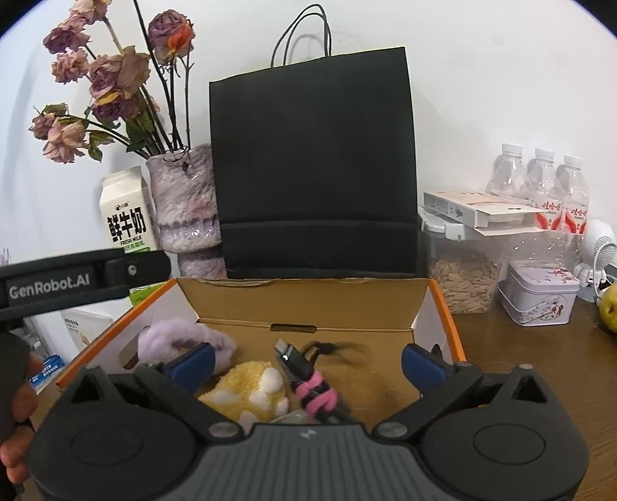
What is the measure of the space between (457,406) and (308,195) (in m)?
0.30

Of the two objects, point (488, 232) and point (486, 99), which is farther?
point (486, 99)

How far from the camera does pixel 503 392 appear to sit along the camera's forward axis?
64mm

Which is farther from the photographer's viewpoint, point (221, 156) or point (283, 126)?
point (221, 156)

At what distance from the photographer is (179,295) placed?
0.36 metres

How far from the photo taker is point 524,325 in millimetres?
294

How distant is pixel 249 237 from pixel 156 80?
383mm

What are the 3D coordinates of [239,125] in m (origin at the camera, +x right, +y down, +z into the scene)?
(-0.087, -0.189, 0.312)

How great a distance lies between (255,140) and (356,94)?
0.13 metres

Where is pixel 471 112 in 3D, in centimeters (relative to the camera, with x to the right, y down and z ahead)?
(23.6, -24.2, 31.8)

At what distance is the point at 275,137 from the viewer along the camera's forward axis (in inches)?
12.13

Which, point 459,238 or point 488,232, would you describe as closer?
point 488,232

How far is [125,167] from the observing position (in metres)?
0.49

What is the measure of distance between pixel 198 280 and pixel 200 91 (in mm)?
330

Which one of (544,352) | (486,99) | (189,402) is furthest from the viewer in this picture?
(486,99)

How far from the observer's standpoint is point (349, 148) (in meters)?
0.29

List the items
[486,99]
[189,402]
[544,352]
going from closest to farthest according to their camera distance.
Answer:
[189,402], [544,352], [486,99]

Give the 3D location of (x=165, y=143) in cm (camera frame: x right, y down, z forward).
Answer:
(-21.4, -20.0, 35.3)

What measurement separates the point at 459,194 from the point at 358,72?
205 mm

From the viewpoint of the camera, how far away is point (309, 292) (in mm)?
329

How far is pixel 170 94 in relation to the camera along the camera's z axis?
274 millimetres

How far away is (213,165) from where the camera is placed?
35.4cm

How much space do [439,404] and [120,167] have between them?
2.243 ft
